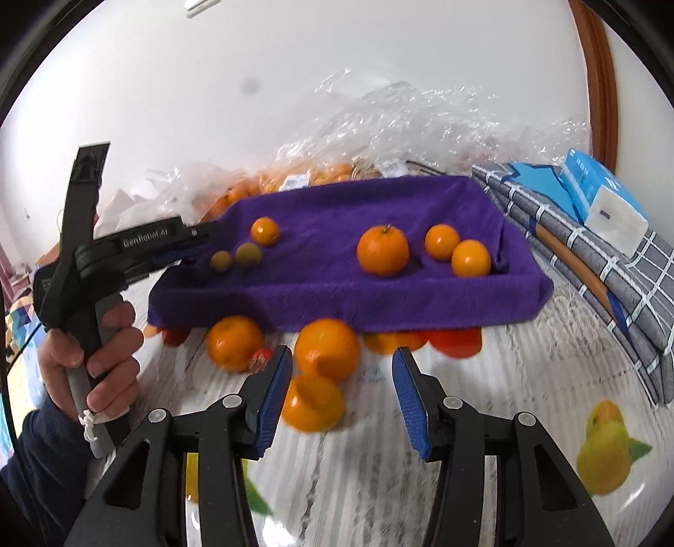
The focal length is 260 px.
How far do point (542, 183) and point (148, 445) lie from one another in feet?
1.311

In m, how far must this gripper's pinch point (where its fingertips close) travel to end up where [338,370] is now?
0.014

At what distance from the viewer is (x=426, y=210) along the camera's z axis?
266mm

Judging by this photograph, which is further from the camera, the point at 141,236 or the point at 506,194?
the point at 506,194

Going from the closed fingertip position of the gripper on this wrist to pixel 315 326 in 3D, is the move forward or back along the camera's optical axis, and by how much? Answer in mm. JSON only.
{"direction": "forward", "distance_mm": 23}

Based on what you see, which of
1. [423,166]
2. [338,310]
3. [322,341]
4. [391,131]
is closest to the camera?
[322,341]

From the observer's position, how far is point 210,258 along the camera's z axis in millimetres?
270

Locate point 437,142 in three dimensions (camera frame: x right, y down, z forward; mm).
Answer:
(154, -232, 352)

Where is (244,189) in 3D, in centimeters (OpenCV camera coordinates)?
(-18.0, -17.9, 43.3)

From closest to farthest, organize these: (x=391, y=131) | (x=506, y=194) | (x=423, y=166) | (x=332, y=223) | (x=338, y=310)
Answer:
(x=338, y=310) → (x=506, y=194) → (x=332, y=223) → (x=423, y=166) → (x=391, y=131)

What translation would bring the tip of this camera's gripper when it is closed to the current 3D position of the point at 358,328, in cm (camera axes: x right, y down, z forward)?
(1.0, -0.8, 4.3)

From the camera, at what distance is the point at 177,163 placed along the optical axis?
48.5 cm

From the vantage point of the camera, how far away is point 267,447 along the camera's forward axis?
2.72 inches

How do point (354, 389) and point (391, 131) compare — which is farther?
point (391, 131)

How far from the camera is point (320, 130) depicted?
0.405 meters

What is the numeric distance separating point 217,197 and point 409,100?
36.8 centimetres

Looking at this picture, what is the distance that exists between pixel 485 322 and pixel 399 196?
8.06 inches

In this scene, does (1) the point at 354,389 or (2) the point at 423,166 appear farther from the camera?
(2) the point at 423,166

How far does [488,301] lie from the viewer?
0.147 m

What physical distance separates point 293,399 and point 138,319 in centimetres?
25.4

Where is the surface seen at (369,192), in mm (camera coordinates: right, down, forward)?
(35, -120, 313)

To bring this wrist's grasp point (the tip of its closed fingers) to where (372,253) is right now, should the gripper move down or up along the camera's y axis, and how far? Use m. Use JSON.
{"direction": "up", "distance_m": 0.062}

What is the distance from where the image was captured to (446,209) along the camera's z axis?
264 mm

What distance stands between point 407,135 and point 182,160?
50.5 centimetres

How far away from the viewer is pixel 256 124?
1.383ft

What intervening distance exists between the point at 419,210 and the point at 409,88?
10.52 inches

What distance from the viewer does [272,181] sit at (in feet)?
1.380
